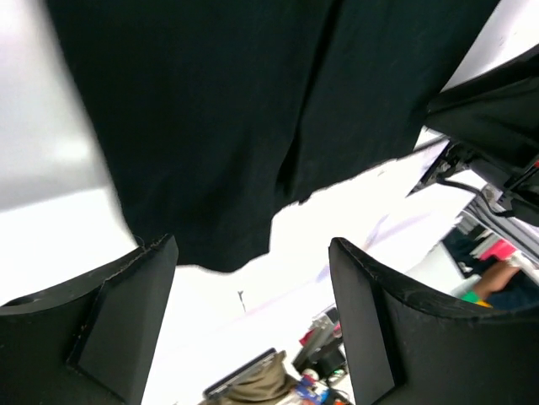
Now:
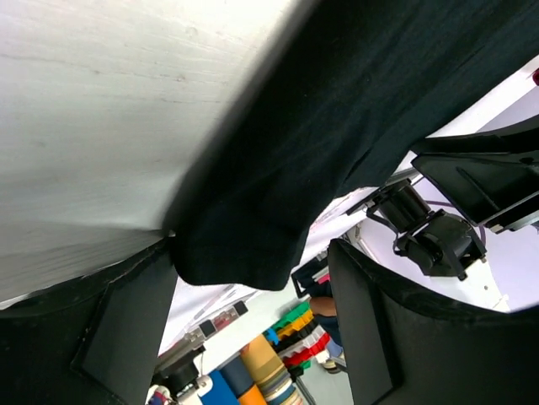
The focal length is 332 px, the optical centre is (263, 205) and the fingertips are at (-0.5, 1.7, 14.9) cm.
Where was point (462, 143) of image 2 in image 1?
[480, 83]
